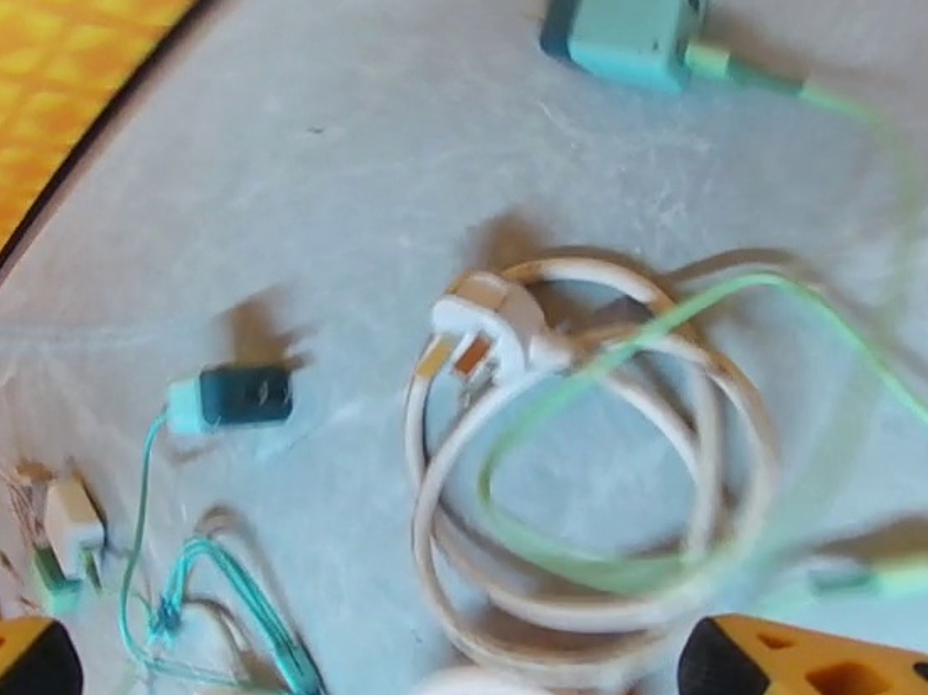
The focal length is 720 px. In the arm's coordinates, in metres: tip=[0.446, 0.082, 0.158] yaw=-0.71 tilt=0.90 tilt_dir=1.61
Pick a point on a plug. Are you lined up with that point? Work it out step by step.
Plug: pixel (624, 7)
Going straight down, the gripper lands at: (690, 499)
Offset right in the picture ~ 0.001 m
Offset up in the picture ~ 0.143 m
Picture right, in the arm's axes = (cos(yaw), sin(yaw)) = (cos(-0.71), sin(-0.71)) = (0.758, -0.652)
Picture up, in the arm's axes = (-sin(yaw), cos(yaw)) = (0.652, 0.758)
Move = offset right * picture right + offset up * picture up = 0.001 * (0.758, -0.652) + 0.143 * (0.652, 0.758) = (0.094, 0.108) m
Goal = tip + move = (0.446, 0.082) + (0.094, 0.108) = (0.540, 0.190) m
Distance to move = sqrt(0.094**2 + 0.108**2) = 0.143 m
Lined up (within 0.02 m)? 0.143 >= 0.02, so no
